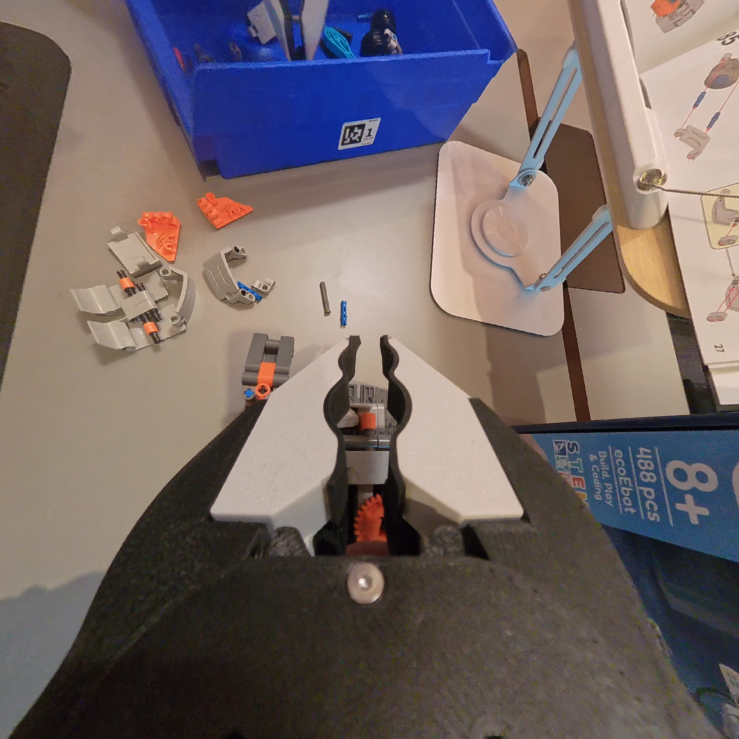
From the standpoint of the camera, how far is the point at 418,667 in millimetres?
41

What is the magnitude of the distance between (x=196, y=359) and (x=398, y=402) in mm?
213

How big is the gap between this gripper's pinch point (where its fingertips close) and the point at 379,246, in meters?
0.20

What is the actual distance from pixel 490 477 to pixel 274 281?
0.26 meters

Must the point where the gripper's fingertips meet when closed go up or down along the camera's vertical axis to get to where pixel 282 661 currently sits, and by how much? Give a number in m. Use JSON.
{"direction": "down", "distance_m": 0.054}

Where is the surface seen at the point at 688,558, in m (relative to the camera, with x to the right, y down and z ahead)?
(0.163, 0.097, 0.159)

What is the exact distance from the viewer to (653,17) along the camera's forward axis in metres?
0.18

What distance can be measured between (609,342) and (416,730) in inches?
17.64

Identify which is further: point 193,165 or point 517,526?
point 193,165

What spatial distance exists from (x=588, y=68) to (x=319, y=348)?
27.7cm

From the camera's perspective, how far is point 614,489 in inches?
7.76

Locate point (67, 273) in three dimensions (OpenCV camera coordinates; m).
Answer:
(-0.235, -0.075, 0.241)

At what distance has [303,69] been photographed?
0.22m

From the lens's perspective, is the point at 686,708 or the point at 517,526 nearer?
the point at 686,708

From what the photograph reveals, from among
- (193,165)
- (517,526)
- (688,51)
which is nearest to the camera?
(517,526)

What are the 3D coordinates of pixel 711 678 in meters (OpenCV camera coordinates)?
(0.164, 0.148, 0.149)

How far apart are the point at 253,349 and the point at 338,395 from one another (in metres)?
0.10

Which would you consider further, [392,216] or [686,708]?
[392,216]

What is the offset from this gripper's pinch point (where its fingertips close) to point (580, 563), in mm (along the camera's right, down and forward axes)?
(37, 50, -97)

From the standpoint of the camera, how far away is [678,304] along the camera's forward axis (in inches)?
6.57

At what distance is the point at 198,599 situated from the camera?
4.7cm

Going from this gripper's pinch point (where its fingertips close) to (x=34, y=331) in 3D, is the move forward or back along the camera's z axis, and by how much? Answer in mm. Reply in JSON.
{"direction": "forward", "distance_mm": 75}

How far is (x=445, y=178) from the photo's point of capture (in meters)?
0.36

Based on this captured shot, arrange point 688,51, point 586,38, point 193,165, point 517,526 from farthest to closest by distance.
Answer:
point 193,165
point 586,38
point 688,51
point 517,526

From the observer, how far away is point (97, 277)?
0.806 ft

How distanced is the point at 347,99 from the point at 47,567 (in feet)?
1.33

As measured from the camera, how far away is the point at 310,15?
8.66 inches
